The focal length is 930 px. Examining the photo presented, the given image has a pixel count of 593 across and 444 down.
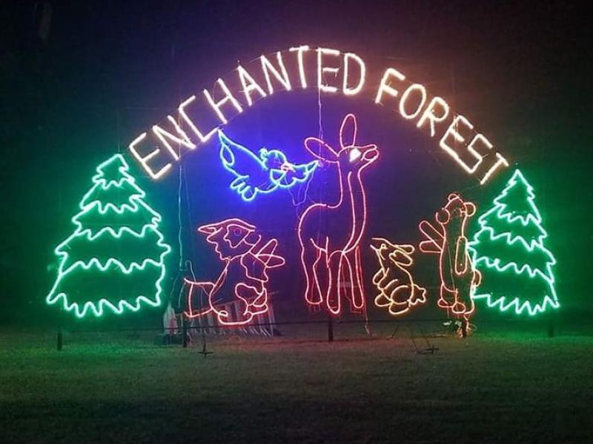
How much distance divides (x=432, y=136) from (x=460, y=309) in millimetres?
3219

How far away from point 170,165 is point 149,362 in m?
4.05

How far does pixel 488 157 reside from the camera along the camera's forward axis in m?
16.9

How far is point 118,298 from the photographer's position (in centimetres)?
1577

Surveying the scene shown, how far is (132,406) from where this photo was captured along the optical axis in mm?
9276

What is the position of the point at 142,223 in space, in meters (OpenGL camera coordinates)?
(-2.64, -0.03, -16.01)

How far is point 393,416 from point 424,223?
28.0 feet

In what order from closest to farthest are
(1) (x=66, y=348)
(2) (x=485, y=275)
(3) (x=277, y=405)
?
1. (3) (x=277, y=405)
2. (1) (x=66, y=348)
3. (2) (x=485, y=275)

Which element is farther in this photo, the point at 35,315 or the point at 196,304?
the point at 35,315

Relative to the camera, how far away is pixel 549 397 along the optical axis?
9.66 metres

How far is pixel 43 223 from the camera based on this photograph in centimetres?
2791

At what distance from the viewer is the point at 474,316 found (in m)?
19.6

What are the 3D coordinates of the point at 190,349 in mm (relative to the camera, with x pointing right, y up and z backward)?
(-1664, -2001, -14574)

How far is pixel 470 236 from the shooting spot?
60.4ft

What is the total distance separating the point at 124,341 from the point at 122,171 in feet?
9.72

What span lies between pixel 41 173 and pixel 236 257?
11779mm

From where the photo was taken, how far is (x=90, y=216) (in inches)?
622

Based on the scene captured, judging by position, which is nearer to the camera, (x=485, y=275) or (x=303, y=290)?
(x=485, y=275)

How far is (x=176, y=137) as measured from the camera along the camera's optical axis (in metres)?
15.8

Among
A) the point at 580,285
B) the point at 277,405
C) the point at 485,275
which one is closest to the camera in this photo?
the point at 277,405

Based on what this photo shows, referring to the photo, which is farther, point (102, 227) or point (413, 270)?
point (413, 270)

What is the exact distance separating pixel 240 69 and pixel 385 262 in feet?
14.3

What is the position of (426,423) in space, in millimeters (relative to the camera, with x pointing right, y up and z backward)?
(1156, -1796, -8249)
